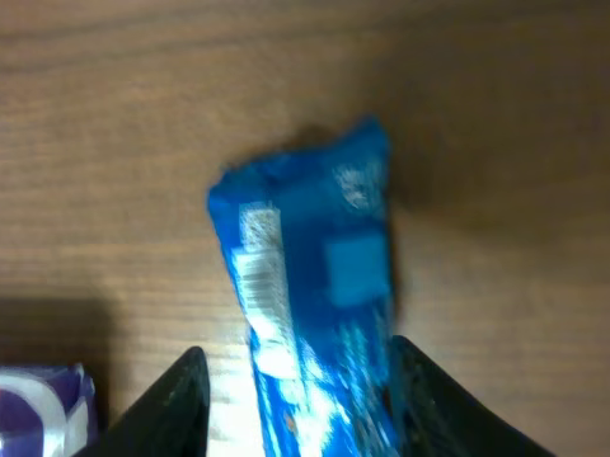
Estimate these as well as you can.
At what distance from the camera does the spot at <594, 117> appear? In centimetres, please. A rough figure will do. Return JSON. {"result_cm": 13}
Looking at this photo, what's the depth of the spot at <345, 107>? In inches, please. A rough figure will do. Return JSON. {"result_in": 5}
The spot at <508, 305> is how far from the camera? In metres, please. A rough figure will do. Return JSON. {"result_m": 0.14}
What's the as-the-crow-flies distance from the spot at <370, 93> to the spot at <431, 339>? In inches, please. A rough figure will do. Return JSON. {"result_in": 3}
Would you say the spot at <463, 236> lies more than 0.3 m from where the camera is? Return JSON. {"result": false}
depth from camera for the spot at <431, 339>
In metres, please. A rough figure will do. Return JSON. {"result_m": 0.14}
